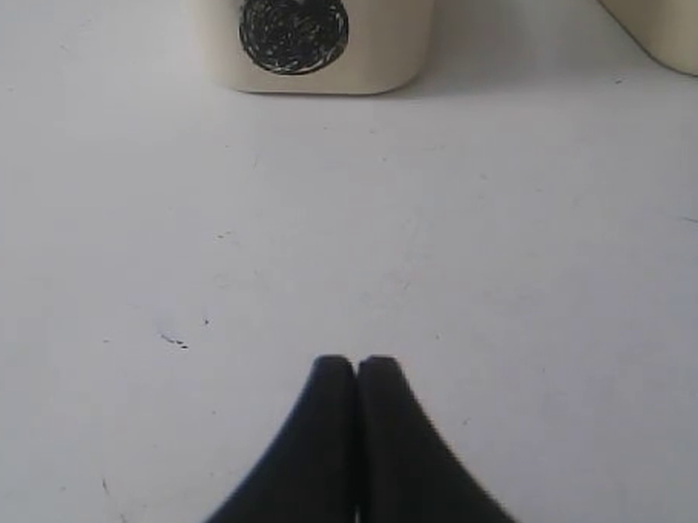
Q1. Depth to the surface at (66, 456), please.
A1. about 0.289 meters

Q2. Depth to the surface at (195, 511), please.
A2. about 0.271 meters

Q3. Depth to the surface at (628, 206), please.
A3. about 0.404 meters

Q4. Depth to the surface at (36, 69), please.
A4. about 0.525 meters

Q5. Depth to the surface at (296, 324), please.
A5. about 0.339 meters

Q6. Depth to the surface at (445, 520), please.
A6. about 0.075 meters

